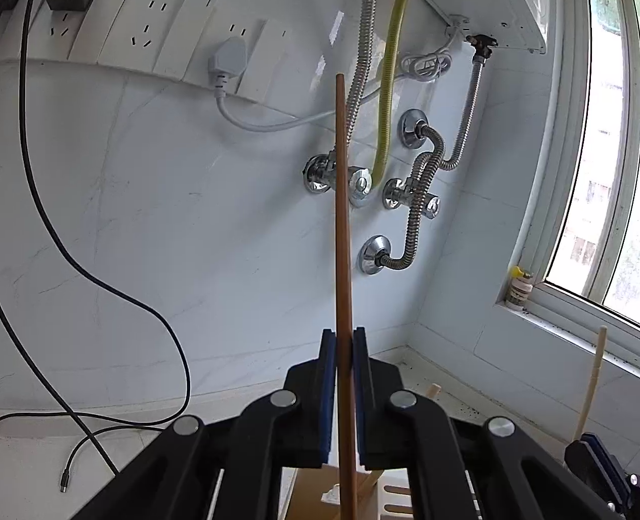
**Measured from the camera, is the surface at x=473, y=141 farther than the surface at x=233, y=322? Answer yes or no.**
yes

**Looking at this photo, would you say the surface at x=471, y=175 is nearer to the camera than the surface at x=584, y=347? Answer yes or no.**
no

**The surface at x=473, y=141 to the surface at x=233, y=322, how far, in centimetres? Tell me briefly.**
Approximately 56.2 cm.

